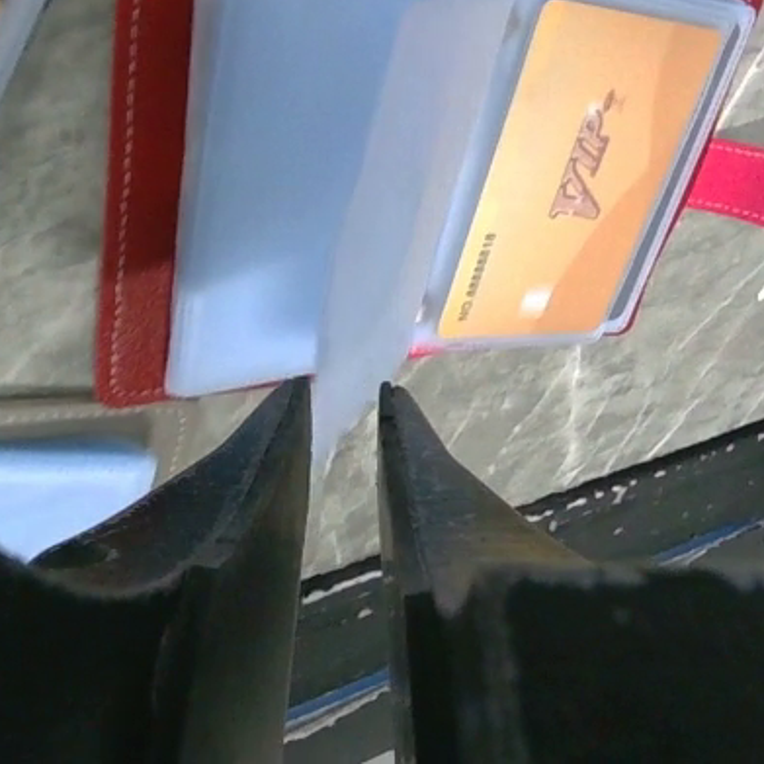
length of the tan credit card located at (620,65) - 0.084 metres.
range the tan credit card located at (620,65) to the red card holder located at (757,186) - 0.074 metres.
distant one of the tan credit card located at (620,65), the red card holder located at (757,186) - The red card holder.
